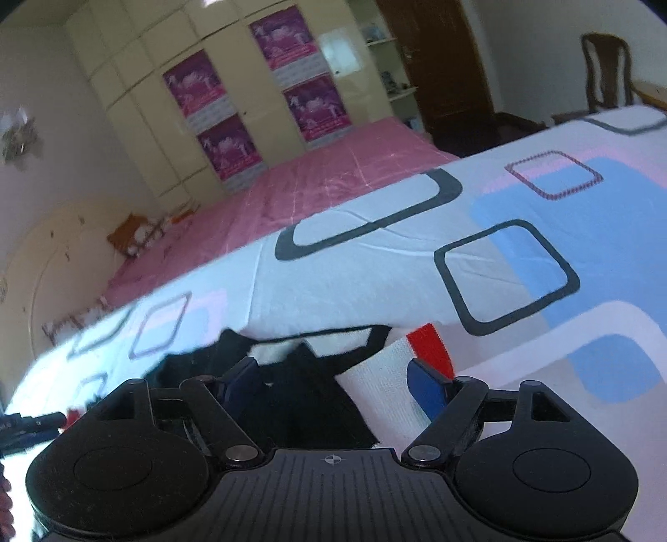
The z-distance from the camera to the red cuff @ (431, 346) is 0.193 meters.
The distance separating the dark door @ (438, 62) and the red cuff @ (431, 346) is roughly 3.062 meters.
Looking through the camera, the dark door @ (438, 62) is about 2.205 meters away.
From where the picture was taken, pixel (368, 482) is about 0.049 meters away.
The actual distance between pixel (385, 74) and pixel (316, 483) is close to 2.883 meters.
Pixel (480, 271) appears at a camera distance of 0.241 meters.
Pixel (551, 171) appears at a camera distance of 0.299 meters.
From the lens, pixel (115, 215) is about 1.690 meters away.
